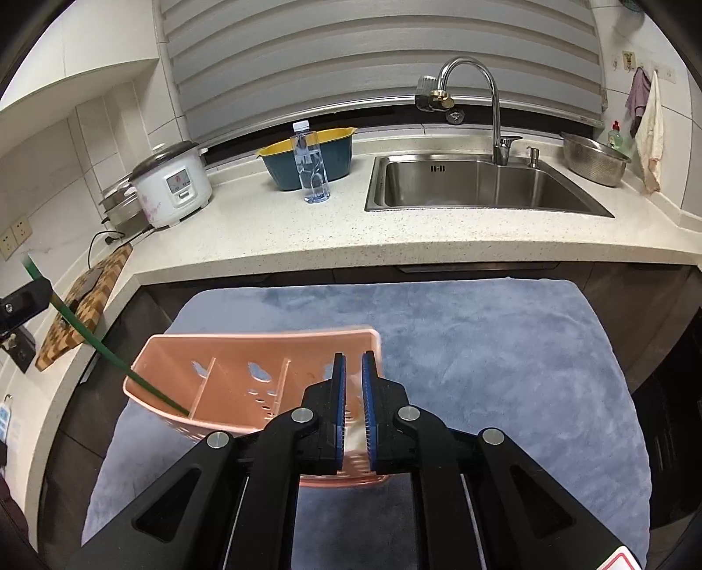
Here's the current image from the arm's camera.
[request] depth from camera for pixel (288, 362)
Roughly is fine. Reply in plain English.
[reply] 17 centimeters, roughly.
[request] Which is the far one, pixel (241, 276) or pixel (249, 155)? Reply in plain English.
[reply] Farther: pixel (249, 155)
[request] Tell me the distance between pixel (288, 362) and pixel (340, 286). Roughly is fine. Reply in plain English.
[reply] ~26 centimeters
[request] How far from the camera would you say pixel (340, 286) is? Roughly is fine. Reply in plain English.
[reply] 42 centimeters.
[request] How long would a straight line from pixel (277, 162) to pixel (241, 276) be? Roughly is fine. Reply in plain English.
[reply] About 31 centimeters apart.
